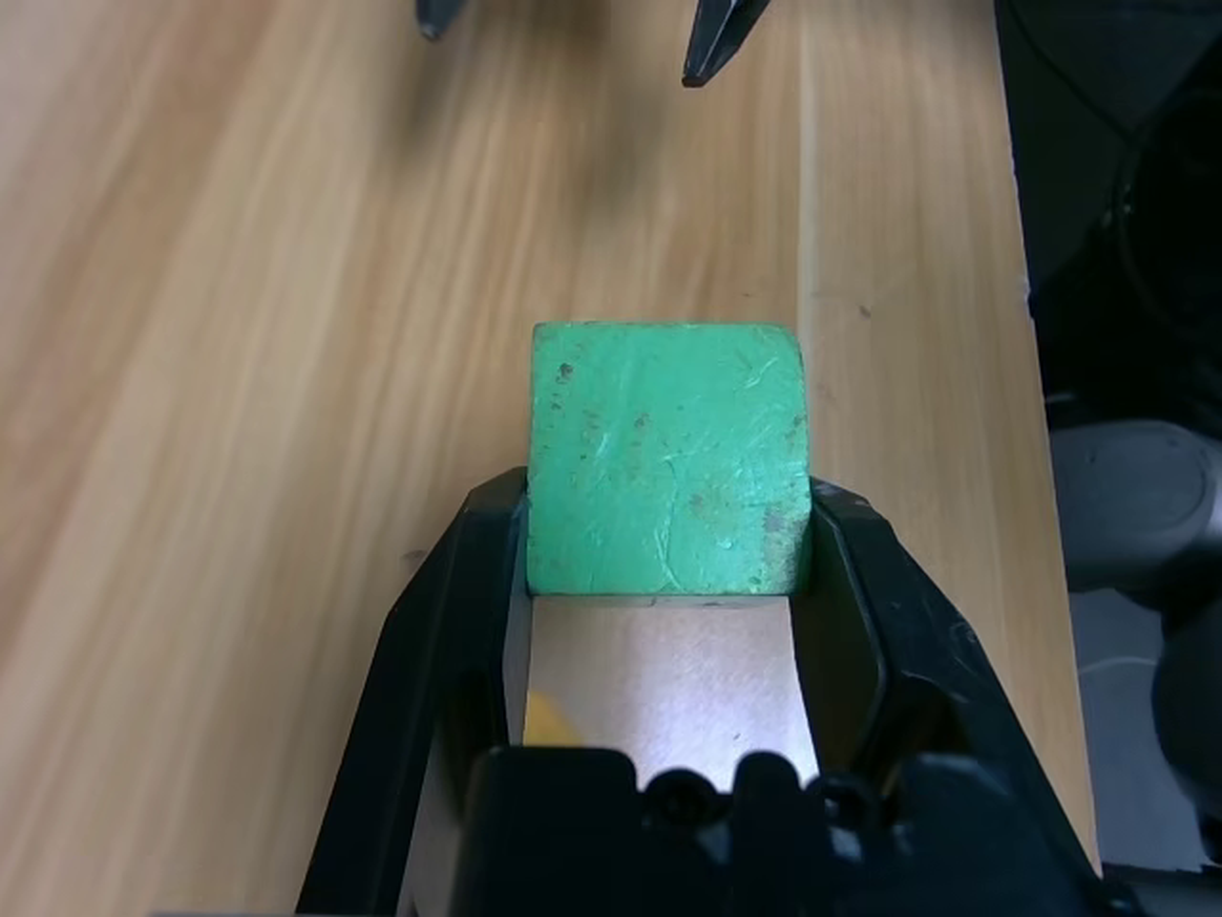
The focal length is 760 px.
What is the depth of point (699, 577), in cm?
10.4
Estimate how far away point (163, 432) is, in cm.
23.6
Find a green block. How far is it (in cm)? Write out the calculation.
Pixel: (669, 486)
Opposite edges: (528, 458), (807, 462)
Apparent span = sqrt((807 - 528)^2 + (462 - 458)^2) = 279 px
Actual span ≈ 4.0 cm
Distance from the camera = focal length * actual span / apparent span = 760 * 4.0 / 279 = 10.9 cm
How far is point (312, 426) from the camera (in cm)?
24.2
